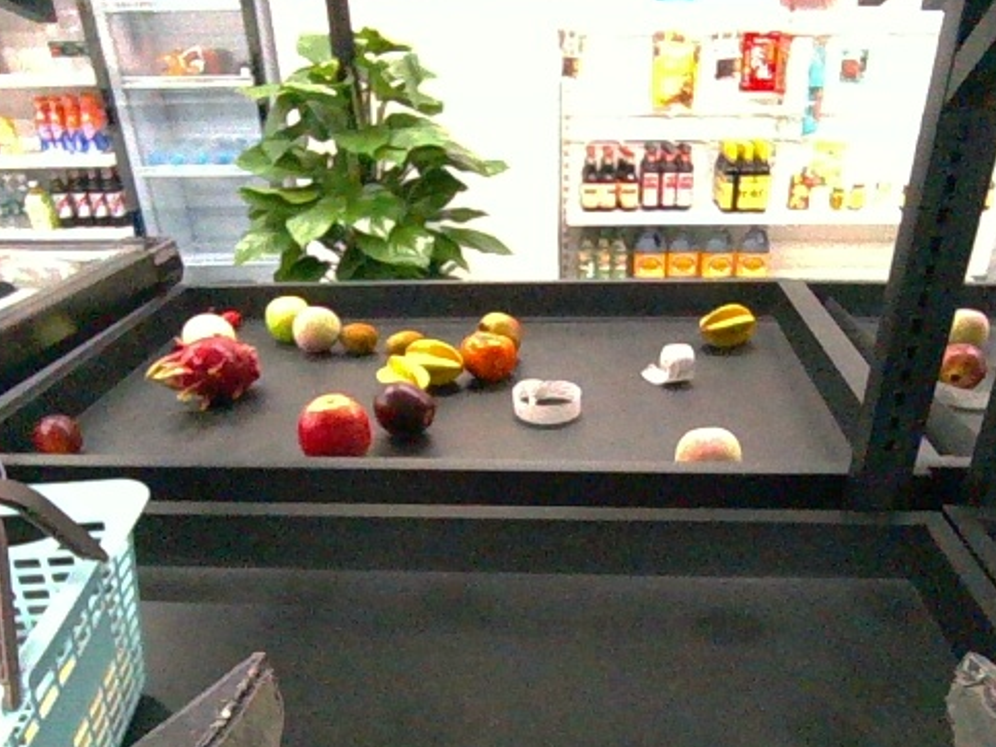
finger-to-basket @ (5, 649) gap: 445 millimeters
